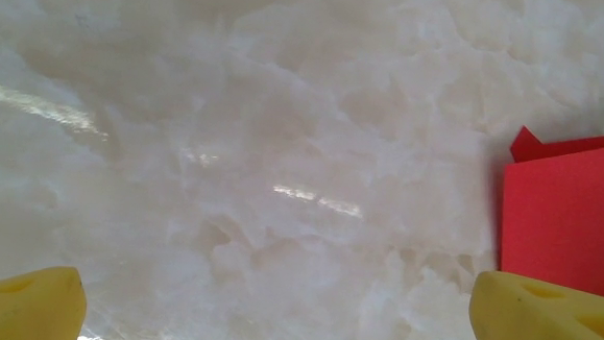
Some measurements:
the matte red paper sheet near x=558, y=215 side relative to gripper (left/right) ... Right
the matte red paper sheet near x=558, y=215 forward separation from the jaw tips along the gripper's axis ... 10.1 cm
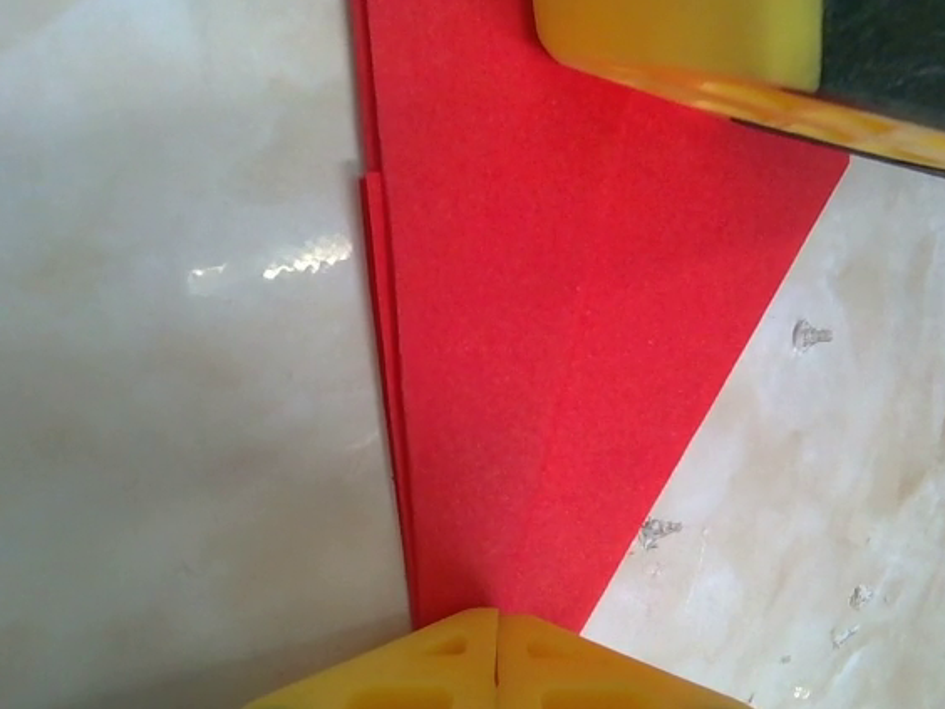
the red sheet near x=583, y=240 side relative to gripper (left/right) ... Right
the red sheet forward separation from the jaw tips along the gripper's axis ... 2.6 cm
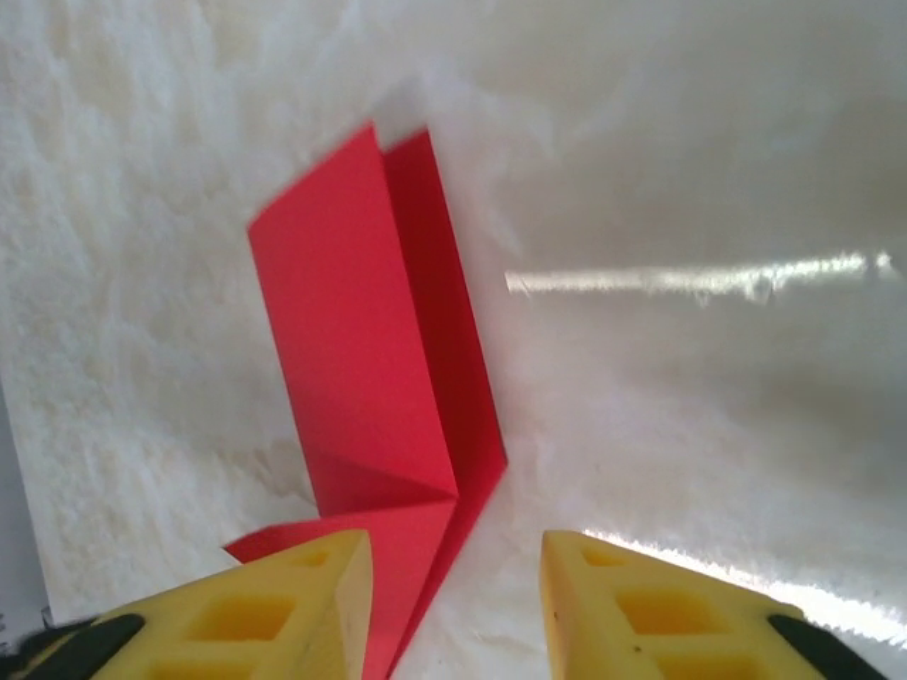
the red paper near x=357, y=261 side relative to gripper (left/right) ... Left
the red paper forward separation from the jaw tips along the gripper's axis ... 9.1 cm
